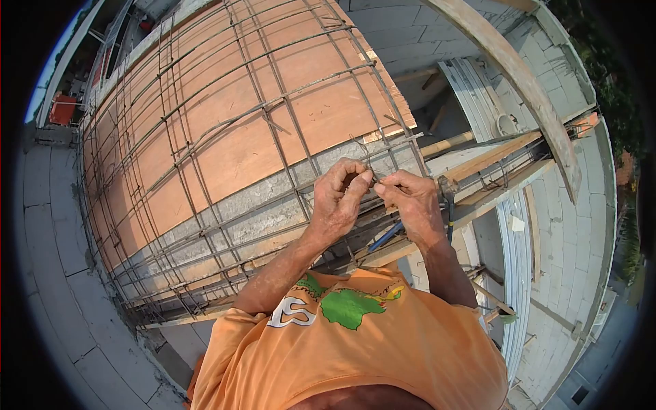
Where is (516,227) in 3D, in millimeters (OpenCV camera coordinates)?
(1695, 205, 1390)

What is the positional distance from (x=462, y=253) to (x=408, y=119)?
13.018ft

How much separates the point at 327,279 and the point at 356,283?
0.059m

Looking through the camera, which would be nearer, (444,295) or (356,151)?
(444,295)

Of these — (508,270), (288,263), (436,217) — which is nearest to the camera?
(436,217)

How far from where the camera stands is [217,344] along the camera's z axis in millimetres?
220

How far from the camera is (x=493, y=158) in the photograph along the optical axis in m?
0.384

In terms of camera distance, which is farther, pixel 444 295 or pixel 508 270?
pixel 508 270

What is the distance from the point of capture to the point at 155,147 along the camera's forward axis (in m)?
0.384

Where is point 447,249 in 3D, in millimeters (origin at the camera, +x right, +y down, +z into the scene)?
(161, 63, 264)

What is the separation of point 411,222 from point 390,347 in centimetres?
15.7

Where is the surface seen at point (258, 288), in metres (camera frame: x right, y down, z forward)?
(-0.121, 0.131, 0.299)

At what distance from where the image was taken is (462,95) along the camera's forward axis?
138.1 centimetres

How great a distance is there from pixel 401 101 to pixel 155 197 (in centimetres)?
61.5

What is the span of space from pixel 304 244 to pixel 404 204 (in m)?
0.149

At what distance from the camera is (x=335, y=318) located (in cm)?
22.4

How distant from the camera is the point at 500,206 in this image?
4.855ft

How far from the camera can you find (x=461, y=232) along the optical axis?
329.2 centimetres

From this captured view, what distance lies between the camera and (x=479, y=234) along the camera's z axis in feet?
10.723

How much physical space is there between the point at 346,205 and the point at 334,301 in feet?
0.436

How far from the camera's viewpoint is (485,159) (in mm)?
391

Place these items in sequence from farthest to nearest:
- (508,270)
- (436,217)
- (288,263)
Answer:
(508,270), (288,263), (436,217)

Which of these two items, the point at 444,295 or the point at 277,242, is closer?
the point at 444,295
